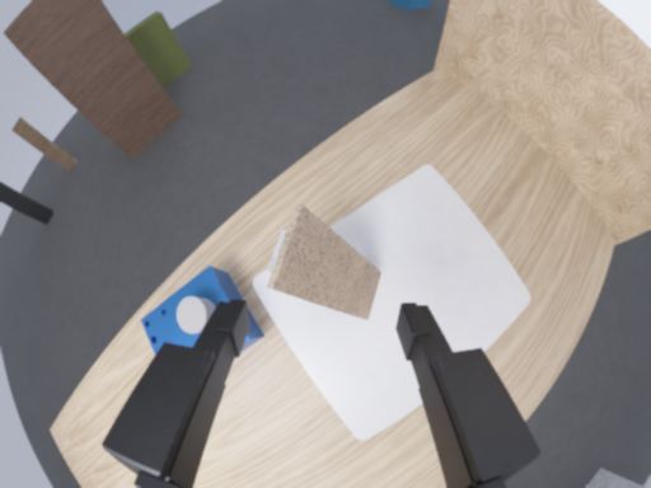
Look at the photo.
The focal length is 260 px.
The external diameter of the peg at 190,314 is 5 cm.
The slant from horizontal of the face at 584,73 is 90°.
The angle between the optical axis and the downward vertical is 17°.
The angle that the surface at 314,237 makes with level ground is 64°.
